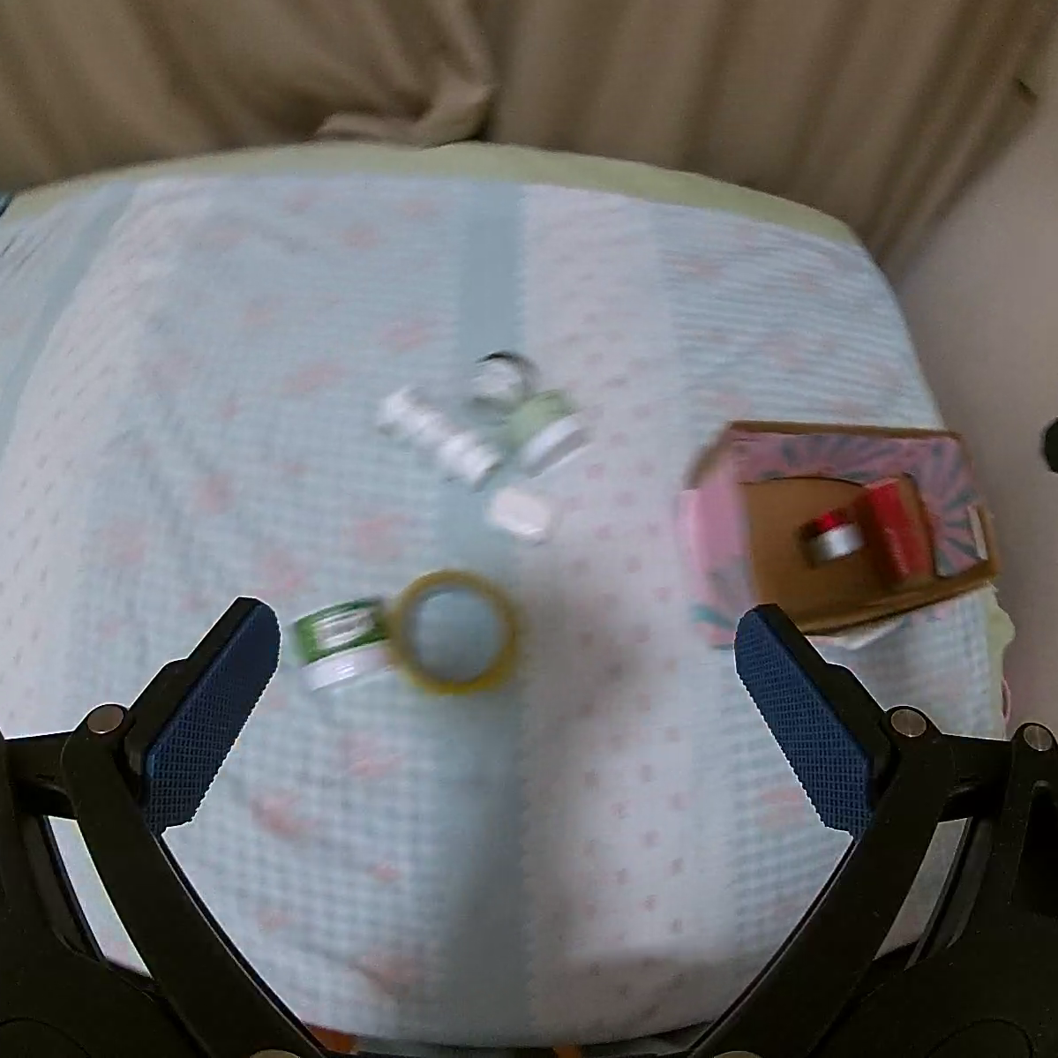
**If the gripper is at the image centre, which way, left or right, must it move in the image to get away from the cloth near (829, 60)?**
left

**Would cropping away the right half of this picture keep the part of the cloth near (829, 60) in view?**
no

